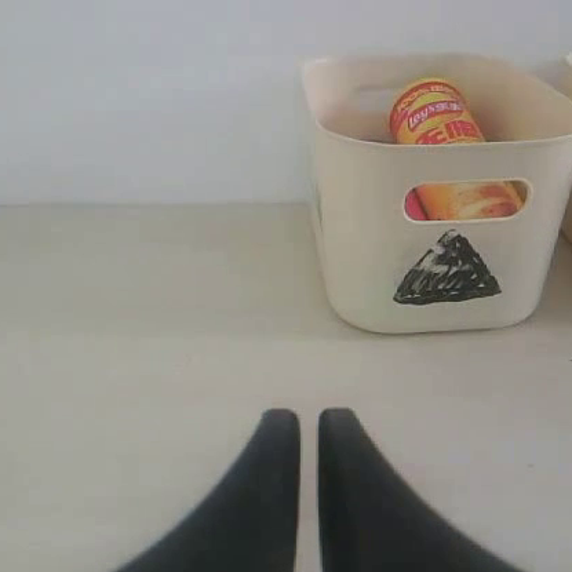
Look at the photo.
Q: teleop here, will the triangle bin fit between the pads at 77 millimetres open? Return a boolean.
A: false
